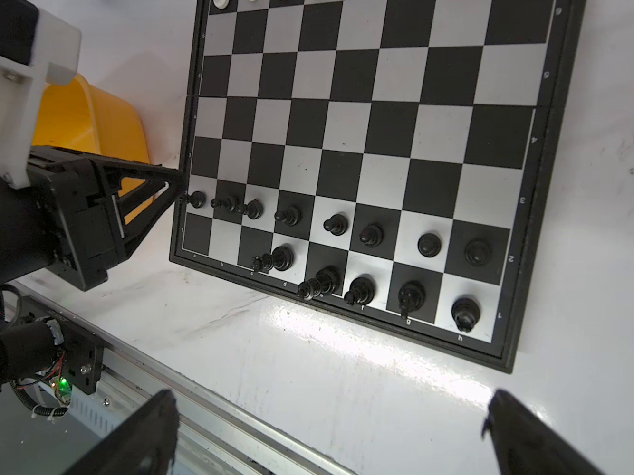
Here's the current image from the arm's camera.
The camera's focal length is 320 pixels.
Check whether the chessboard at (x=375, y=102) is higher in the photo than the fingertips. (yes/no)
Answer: yes
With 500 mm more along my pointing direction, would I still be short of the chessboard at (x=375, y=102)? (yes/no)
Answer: no
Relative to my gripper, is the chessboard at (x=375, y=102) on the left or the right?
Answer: right
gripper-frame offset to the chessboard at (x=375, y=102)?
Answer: right: 37 mm, up: 57 mm, forward: 192 mm
